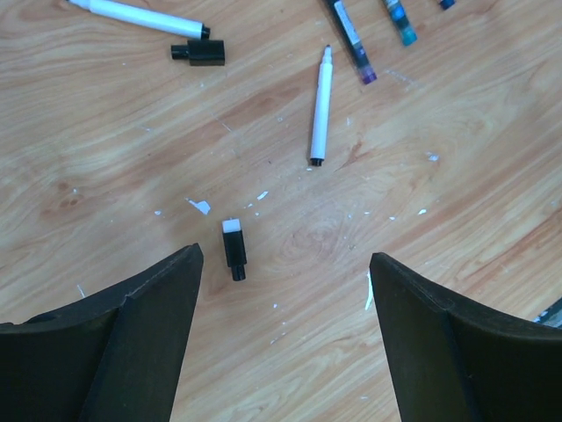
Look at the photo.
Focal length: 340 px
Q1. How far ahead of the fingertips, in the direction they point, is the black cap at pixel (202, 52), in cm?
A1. 13.3 cm

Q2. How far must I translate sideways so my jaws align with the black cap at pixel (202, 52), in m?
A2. Left: 0.055 m

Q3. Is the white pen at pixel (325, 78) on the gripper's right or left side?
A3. Right

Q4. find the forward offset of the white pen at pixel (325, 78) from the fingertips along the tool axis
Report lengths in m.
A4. 0.143 m

